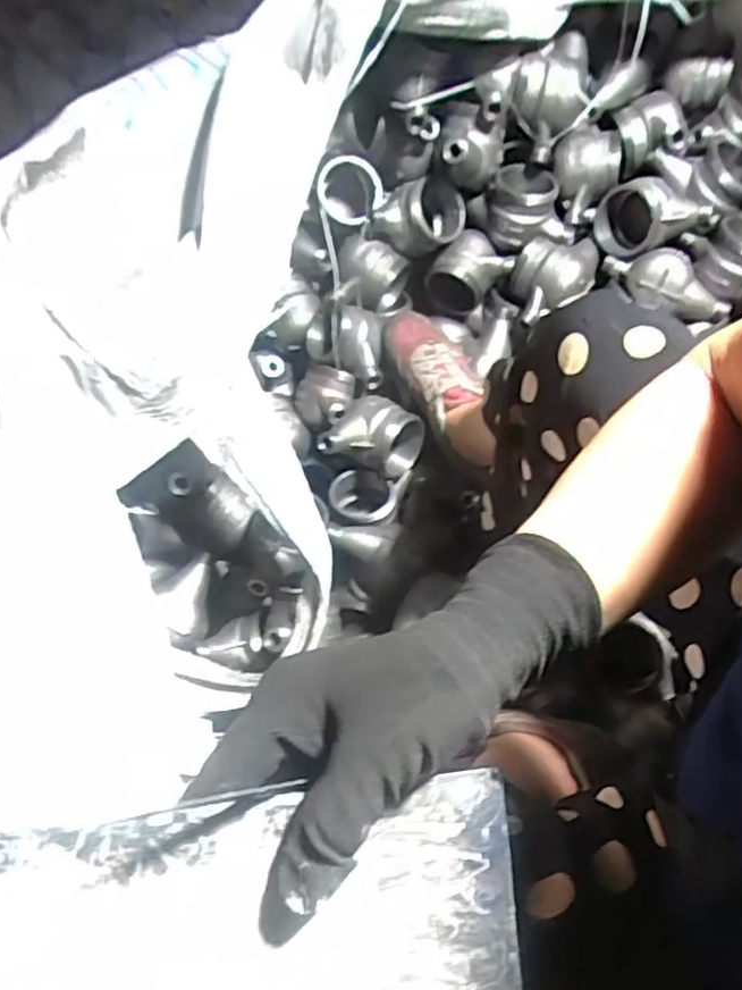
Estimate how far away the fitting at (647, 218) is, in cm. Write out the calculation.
Opposite edges: (599, 249), (712, 206)
Actual span ≈ 14.6 cm
Span in the image = √((712 − 599)² + (249 − 206)²) = 121 px
Focal length ≈ 720 px
Depth = focal length × actual span / span in the image = 720 × 14.6 / 121 = 86.9 cm
